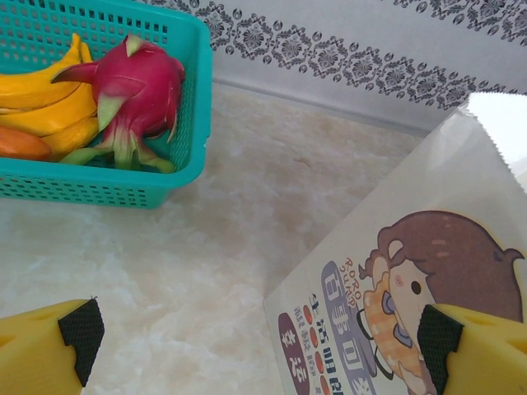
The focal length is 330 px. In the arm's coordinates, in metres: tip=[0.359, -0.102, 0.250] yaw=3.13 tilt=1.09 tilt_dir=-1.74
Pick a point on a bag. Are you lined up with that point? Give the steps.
Bag: at (438, 236)
Where the gripper would land, going straight down: (181, 388)
Error right in the picture ≈ 0.074 m
Error up in the picture ≈ 0.037 m
Picture right, in the arm's axes = (cos(yaw), sin(yaw)) = (cos(3.13), sin(3.13)) = (-1.000, 0.012)
Picture up, in the arm's axes = (-sin(yaw), cos(yaw)) = (-0.012, -1.000)
Move = error right × picture right + error up × picture up = 0.074 × (-1.000, 0.012) + 0.037 × (-0.012, -1.000) = (-0.074, -0.036) m
Goal = tip + move = (0.359, -0.102) + (-0.074, -0.036) = (0.285, -0.138) m
Distance to move = √((-0.074)² + (-0.036)²) = 0.082 m
Lined up (within 0.02 m)? 0.082 ≥ 0.02, so no
